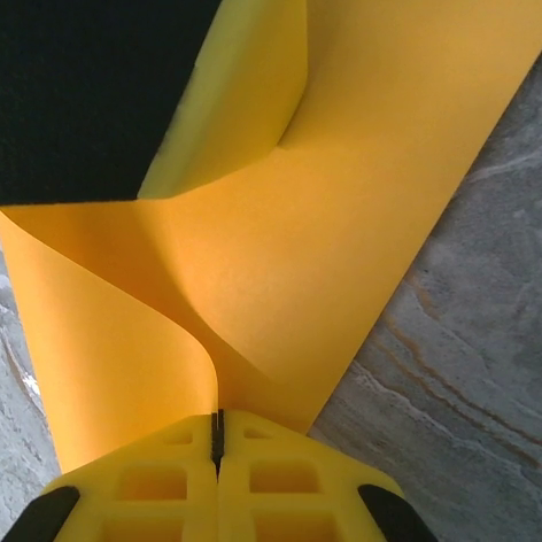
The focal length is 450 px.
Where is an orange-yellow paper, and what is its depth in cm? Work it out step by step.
Location: (248, 284)
Opposite edges: (43, 396), (540, 49)
Apparent size = sqrt((540 - 43)**2 + (396 - 49)**2) = 606 px
True size ~ 12.7 cm
Distance from the camera = focal length * true size / apparent size = 450 * 12.7 / 606 = 9.4 cm
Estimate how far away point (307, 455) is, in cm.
7.1
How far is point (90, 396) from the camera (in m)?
0.109
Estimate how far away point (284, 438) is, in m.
0.077
